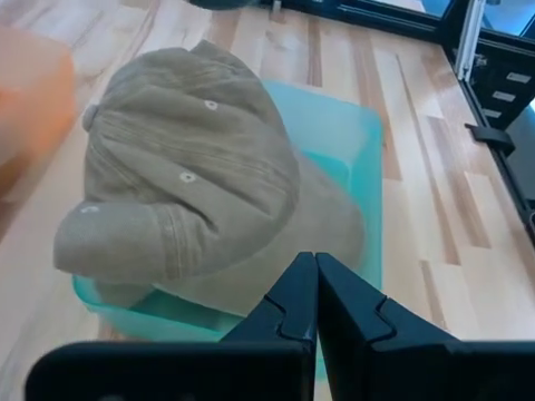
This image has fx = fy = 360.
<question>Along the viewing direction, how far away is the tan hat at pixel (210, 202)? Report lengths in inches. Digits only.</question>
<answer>7.9</answer>
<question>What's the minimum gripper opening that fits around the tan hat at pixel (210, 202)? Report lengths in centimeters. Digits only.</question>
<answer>20.1</answer>
